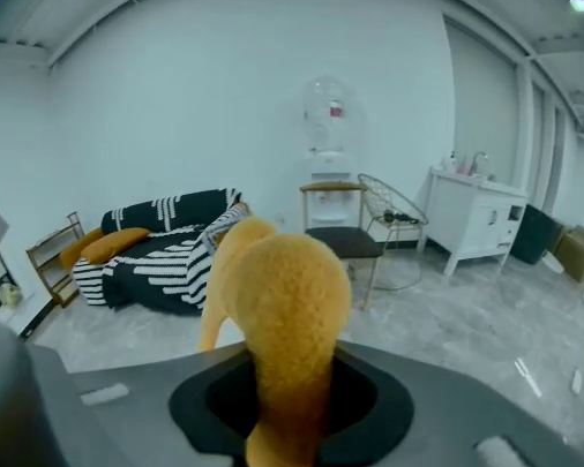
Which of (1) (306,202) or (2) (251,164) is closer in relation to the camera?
(1) (306,202)

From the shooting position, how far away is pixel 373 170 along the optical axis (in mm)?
1292

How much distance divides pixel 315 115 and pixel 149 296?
61.18 inches

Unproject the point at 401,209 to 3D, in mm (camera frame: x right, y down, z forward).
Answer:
(976, -234, 1423)

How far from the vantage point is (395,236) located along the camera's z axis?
153.7 cm

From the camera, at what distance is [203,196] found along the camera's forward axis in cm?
131.8

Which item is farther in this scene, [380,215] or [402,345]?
[380,215]

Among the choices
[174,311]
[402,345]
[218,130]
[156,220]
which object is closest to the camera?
[402,345]

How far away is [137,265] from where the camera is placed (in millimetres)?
865

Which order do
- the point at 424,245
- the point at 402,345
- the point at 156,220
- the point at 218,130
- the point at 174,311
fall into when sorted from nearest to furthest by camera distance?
the point at 402,345
the point at 174,311
the point at 218,130
the point at 156,220
the point at 424,245

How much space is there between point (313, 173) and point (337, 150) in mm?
241

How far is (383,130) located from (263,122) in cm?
89.5

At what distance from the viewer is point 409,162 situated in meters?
1.256

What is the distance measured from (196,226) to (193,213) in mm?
110

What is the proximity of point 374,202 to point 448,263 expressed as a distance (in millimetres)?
825

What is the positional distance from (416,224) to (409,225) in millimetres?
50

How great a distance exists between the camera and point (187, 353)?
71.7 cm

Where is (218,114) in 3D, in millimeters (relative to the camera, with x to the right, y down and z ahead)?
(-525, -874, 1102)

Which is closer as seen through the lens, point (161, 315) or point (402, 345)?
point (402, 345)

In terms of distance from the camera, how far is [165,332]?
2.722ft

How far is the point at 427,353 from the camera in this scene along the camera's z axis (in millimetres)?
624

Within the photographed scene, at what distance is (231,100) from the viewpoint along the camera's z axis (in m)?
1.068

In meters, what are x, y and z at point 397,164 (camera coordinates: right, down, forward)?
(0.856, -0.581, 1.268)
